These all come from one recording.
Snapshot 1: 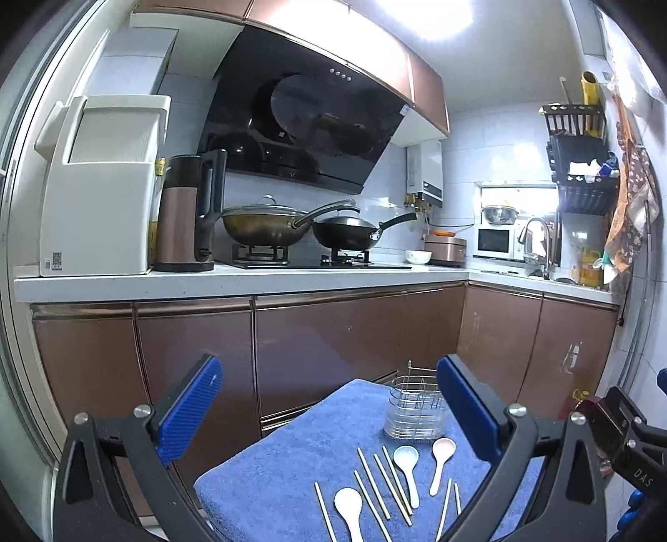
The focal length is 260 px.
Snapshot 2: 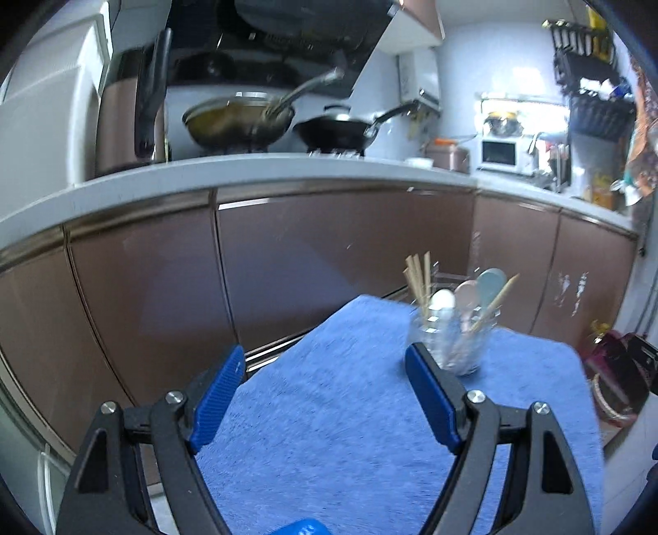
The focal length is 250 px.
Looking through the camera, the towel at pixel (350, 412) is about 31.4 cm away.
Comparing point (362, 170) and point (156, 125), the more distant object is point (362, 170).
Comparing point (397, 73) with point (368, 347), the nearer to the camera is point (368, 347).
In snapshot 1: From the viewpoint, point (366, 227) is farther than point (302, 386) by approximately 34.3 cm.
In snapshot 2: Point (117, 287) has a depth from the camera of 28.9 cm.
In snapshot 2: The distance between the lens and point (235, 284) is 42.5 cm.
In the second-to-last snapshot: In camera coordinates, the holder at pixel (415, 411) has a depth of 45.9 cm.
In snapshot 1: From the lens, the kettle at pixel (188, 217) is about 45.6 cm away.
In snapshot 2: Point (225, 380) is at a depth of 9.2 cm.
